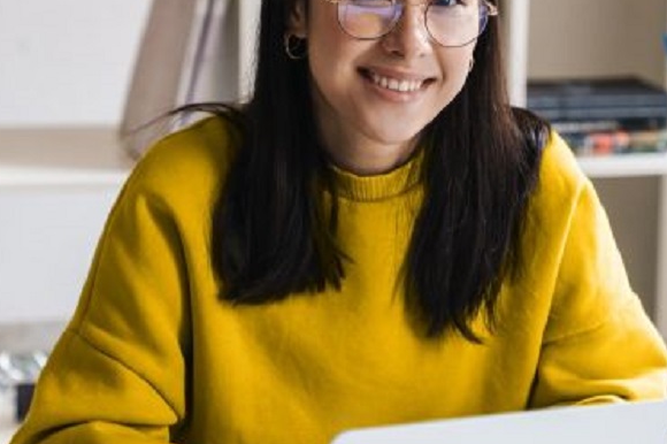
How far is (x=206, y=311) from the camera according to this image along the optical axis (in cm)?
173

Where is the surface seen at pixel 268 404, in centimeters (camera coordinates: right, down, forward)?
(-6, 16, 178)

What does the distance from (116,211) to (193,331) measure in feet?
0.42

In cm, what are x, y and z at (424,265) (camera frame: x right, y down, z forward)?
(8, 4, 177)

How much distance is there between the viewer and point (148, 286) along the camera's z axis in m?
1.71

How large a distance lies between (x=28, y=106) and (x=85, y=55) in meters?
0.13

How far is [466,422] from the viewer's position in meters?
1.23

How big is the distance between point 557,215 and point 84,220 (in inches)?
68.5

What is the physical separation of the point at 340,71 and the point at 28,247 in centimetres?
179

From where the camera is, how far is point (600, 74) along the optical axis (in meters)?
3.46

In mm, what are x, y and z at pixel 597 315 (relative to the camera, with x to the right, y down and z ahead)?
(241, 85, 1806)

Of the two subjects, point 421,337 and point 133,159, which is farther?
point 133,159

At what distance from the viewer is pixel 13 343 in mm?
2981

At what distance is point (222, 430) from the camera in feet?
5.82

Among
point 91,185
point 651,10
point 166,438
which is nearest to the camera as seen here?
point 166,438

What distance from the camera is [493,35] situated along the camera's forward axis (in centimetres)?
181

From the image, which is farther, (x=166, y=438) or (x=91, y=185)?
(x=91, y=185)

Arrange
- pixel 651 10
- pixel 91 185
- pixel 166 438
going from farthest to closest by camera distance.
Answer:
pixel 651 10, pixel 91 185, pixel 166 438

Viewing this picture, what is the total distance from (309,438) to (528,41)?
1.74 m

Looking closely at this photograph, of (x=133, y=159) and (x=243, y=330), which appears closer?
(x=243, y=330)

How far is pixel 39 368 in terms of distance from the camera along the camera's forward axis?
292cm

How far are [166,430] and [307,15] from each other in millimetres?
392

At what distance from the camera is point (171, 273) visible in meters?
1.72
